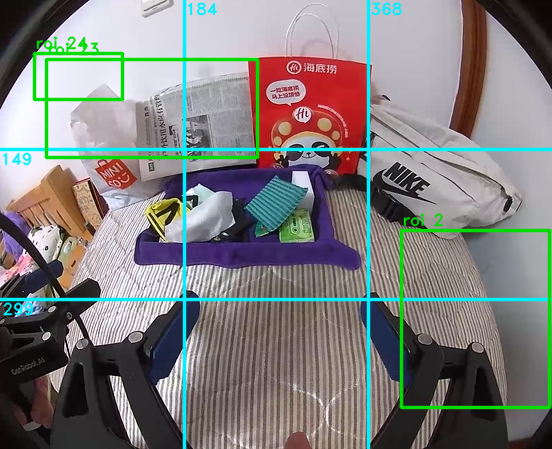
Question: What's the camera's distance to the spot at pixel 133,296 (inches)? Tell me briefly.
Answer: 11.6in or so.

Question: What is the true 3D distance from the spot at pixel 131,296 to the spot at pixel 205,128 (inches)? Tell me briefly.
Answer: About 14.2in, straight-line.

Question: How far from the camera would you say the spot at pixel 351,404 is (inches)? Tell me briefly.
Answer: 7.4in from the camera.

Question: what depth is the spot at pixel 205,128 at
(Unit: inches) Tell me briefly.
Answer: About 15.2in.

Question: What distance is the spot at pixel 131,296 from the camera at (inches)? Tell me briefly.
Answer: Looks like 11.6in.

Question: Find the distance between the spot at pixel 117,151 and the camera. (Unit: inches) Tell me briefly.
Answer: About 12.6in from the camera.

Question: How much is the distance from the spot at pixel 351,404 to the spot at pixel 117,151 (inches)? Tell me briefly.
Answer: About 23.1in, straight-line.

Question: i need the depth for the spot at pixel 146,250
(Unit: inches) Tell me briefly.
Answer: Looks like 12.7in.

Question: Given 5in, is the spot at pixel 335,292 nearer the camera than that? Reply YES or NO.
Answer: NO

